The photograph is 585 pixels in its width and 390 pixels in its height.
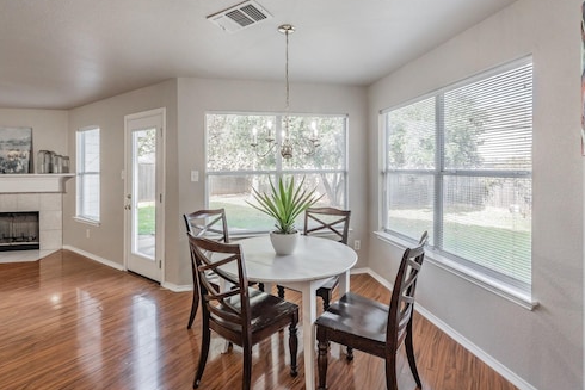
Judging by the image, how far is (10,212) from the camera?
5.46 metres

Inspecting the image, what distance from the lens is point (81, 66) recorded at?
10.5 ft

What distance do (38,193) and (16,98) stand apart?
1625 millimetres

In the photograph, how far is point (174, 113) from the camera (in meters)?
3.69

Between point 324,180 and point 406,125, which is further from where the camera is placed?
point 324,180

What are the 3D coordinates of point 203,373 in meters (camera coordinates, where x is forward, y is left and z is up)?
(2.28, 0.59, -1.18)

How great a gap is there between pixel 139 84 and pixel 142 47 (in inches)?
51.5

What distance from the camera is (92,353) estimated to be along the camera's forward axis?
98.5 inches

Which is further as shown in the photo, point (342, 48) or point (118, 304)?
point (118, 304)

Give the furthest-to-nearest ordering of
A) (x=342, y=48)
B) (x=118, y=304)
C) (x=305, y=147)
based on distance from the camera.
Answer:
1. (x=305, y=147)
2. (x=118, y=304)
3. (x=342, y=48)

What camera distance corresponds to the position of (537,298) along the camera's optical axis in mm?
2018

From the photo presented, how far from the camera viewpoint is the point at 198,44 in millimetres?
2707

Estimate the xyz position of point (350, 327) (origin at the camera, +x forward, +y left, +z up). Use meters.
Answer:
(1.95, -0.32, -0.74)

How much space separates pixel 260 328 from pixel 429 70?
2551mm

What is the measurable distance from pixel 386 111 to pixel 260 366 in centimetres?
287

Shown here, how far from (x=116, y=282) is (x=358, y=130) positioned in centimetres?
347

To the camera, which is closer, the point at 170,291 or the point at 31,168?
the point at 170,291

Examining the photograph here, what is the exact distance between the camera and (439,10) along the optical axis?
85.9 inches

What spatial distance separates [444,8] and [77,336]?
3648 millimetres

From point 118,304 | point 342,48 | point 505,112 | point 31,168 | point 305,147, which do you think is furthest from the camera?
point 31,168

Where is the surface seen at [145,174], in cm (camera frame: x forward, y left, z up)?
(418, 185, 26)

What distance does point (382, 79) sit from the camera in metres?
3.81

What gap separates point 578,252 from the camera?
1801 millimetres
